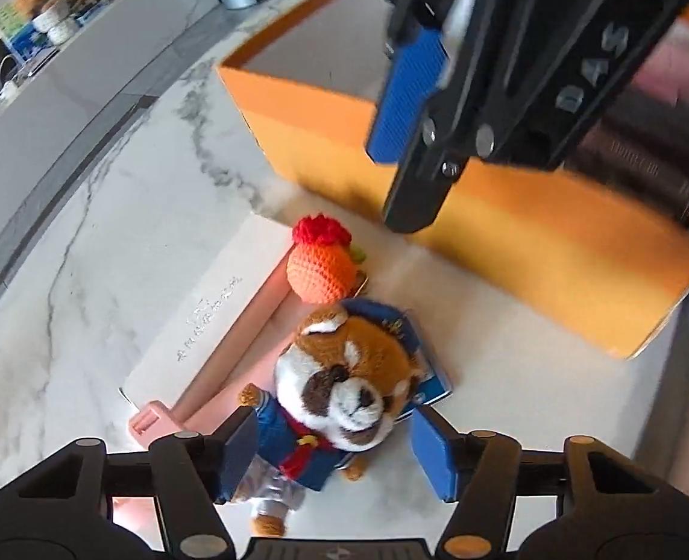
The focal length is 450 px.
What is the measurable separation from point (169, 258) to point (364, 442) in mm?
242

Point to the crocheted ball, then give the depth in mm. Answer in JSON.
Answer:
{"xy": [320, 266], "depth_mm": 256}

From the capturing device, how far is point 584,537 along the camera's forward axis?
55 mm

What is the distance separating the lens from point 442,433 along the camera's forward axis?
0.344ft

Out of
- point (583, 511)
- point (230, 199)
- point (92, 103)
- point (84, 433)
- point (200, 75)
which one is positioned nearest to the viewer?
point (583, 511)

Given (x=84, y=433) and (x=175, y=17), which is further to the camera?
(x=175, y=17)

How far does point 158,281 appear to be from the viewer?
0.346 m

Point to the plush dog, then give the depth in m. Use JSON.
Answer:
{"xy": [337, 388], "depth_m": 0.193}

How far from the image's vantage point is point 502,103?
0.073 metres

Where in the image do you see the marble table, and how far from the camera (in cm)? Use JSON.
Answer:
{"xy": [51, 266], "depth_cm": 41.0}

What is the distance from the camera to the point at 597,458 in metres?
0.080

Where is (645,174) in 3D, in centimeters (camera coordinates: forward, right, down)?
(22.2, 18.2, -6.7)

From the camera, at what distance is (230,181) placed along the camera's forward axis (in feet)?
1.248

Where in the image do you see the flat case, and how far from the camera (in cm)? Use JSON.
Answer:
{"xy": [209, 321], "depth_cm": 27.1}

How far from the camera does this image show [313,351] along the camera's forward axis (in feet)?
0.666

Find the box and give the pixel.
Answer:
(517, 230)

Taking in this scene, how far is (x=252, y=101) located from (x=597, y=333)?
0.807 ft

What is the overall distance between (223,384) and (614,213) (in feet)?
0.763

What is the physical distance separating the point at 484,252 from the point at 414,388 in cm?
8.5

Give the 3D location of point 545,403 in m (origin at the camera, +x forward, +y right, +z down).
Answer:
(0.223, 0.111, 0.066)

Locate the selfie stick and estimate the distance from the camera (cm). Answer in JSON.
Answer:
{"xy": [226, 363], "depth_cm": 26.4}

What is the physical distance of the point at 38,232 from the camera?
1246mm

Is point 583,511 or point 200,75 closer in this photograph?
point 583,511
